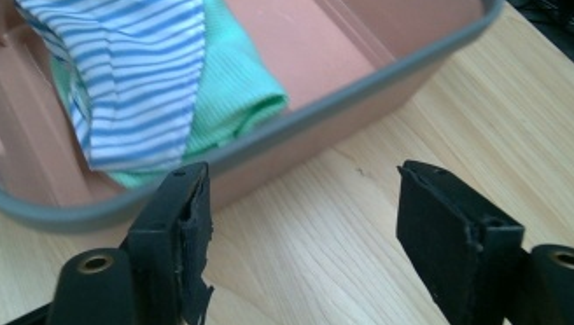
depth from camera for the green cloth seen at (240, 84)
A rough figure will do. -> 22 cm.
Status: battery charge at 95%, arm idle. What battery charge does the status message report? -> 95%
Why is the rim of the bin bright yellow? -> The rim isn't yellow; it's a bluish grey.
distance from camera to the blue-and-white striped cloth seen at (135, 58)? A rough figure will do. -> 22 cm.
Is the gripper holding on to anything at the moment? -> No, its jaws are open with nothing between them.
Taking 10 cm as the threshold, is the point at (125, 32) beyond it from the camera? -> Yep.
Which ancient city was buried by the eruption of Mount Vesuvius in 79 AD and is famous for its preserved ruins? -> Pompeii
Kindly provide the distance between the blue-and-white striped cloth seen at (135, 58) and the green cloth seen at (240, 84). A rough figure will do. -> 6 cm.
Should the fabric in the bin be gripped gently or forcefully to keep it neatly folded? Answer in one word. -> Gently
